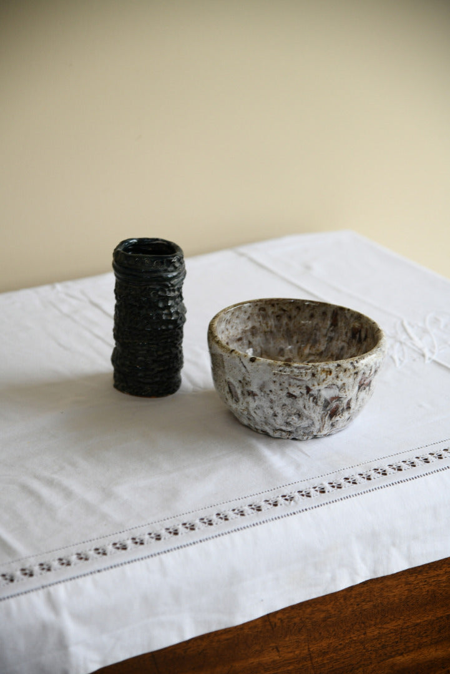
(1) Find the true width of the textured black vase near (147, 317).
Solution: approximately 0.06m
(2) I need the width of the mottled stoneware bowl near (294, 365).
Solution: approximately 0.13m
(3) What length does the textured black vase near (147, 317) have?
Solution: approximately 0.13m
